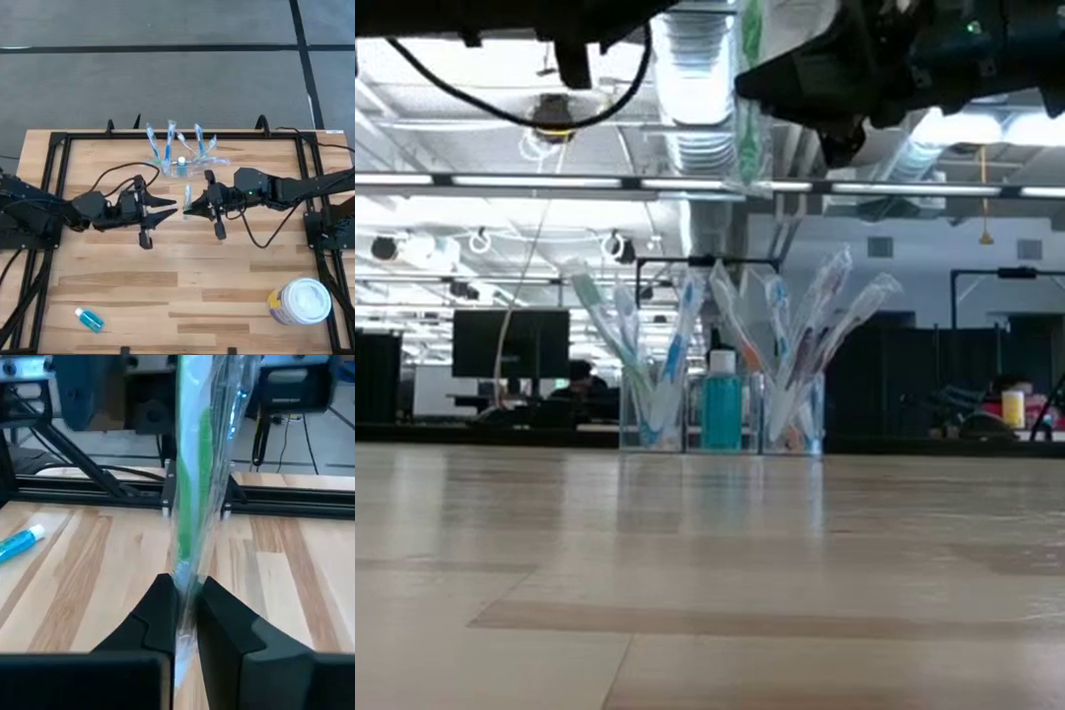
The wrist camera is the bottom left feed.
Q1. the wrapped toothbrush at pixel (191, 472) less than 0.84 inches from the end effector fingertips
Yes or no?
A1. no

